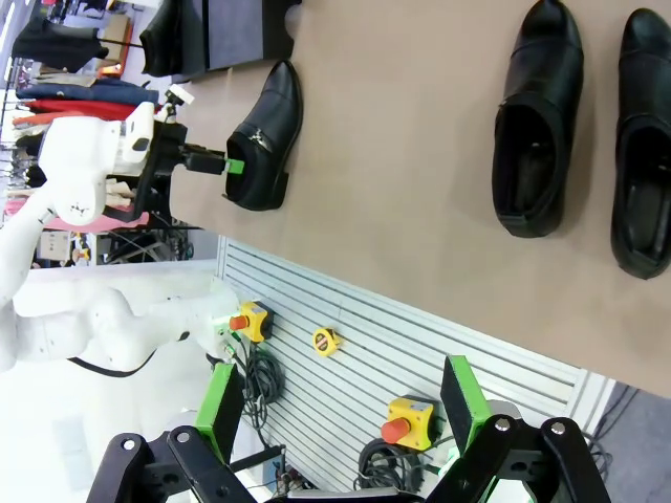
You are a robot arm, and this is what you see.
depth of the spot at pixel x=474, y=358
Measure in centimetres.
58.3 centimetres

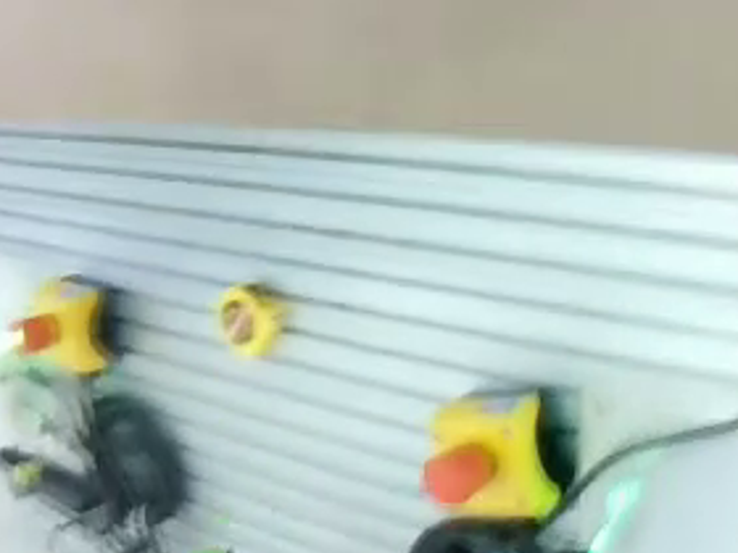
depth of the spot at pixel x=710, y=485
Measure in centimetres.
53.1 centimetres

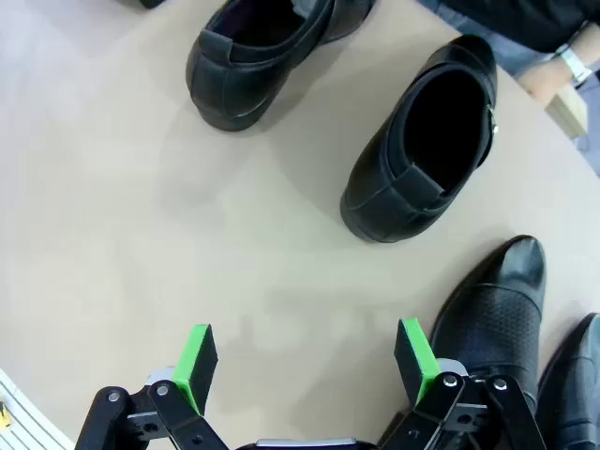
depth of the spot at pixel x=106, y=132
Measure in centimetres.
26.1 centimetres

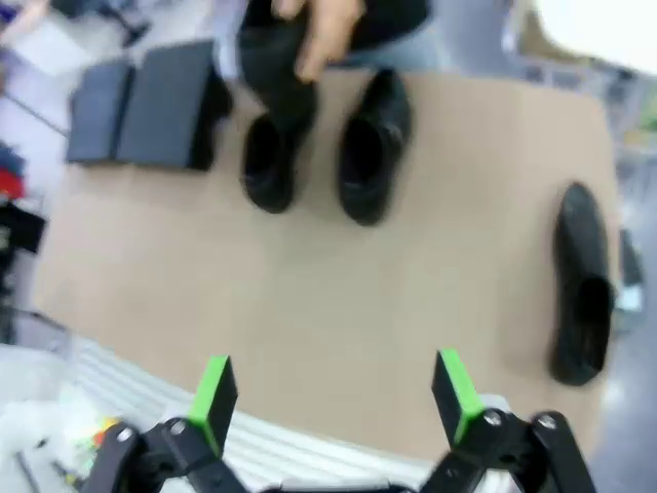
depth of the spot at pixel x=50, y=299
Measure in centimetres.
70.8 centimetres

